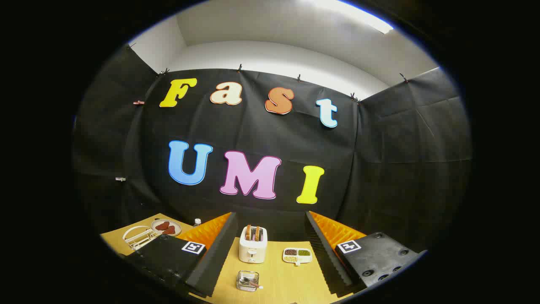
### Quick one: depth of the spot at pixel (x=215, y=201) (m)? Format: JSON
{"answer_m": 0.757}

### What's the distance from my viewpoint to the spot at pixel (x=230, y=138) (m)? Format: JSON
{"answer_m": 0.795}

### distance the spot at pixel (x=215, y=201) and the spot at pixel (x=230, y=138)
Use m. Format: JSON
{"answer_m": 0.452}

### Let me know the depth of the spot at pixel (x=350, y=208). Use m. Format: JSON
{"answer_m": 0.846}

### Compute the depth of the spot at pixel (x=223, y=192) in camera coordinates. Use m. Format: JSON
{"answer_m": 0.766}

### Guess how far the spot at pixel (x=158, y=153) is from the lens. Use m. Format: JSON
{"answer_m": 0.717}

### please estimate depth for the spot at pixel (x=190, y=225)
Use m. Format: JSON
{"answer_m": 0.717}

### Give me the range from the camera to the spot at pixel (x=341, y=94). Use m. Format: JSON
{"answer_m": 0.960}

